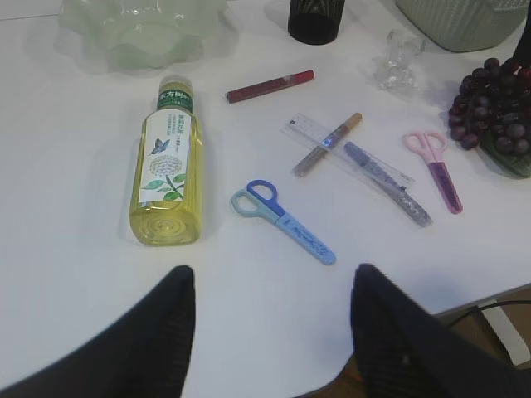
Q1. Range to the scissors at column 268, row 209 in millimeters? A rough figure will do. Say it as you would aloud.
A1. Four hundred twenty millimetres.

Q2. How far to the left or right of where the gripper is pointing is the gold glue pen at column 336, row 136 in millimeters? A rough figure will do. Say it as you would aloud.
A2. Eighty millimetres to the right.

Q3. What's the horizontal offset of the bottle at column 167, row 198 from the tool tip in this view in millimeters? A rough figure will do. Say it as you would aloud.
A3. Eighty-eight millimetres to the left.

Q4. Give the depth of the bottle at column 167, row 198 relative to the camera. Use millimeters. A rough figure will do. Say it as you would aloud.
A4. Three hundred forty-nine millimetres.

